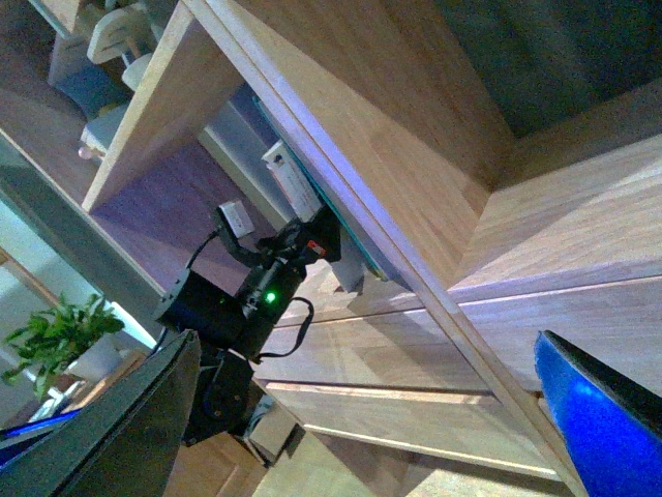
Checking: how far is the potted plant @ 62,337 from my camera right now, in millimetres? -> 1509 millimetres
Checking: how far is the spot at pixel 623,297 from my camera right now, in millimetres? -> 297 millimetres
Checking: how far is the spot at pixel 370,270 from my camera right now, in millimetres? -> 548 millimetres
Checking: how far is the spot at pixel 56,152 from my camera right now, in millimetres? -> 780 millimetres
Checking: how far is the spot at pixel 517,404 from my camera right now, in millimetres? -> 459 millimetres
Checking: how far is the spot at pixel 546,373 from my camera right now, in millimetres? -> 97 millimetres
